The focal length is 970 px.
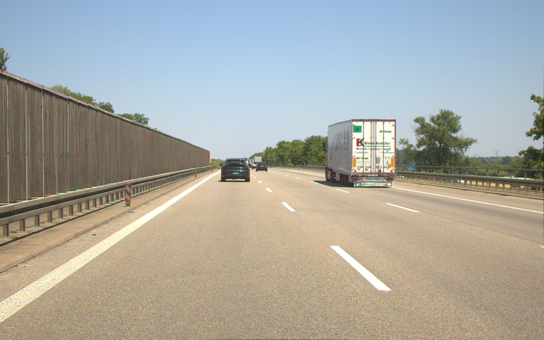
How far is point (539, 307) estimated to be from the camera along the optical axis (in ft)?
33.5

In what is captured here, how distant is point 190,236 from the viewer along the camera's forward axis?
19.0 metres

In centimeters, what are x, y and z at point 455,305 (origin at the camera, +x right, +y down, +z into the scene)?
(195, 146, 1022)

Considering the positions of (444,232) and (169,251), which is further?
(444,232)

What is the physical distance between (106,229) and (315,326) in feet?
39.3

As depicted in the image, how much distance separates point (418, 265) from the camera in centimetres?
1422

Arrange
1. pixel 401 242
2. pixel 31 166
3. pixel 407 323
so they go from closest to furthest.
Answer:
pixel 407 323, pixel 401 242, pixel 31 166

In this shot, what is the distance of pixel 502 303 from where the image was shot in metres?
10.5

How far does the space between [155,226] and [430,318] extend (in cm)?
1296

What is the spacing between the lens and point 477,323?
914cm

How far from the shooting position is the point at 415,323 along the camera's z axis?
9130 millimetres

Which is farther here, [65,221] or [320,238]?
[65,221]

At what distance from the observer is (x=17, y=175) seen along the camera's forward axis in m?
22.1

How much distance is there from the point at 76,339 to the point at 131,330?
62cm

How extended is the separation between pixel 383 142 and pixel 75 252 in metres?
41.0

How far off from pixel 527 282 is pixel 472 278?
754 millimetres

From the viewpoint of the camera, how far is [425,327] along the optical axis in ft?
29.2

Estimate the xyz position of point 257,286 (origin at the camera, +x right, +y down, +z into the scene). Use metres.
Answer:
(-0.16, 1.43, 11.66)

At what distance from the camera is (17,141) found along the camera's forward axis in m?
22.1

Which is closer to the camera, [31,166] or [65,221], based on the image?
[65,221]

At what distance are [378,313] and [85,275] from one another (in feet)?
14.8

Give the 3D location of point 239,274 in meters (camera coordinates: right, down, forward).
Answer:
(-0.40, 1.43, 12.89)

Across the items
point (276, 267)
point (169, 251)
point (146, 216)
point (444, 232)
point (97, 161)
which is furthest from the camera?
point (97, 161)
